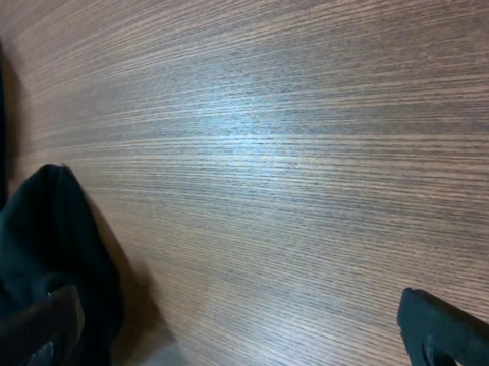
> Could you tell me how far to the left or right the black fabric at (41, 253) is from the fingers?
Left 7.4 in.
> How far forward is the black fabric at (41, 253), measured from the fingertips along where the gripper points?
About 6.7 in.
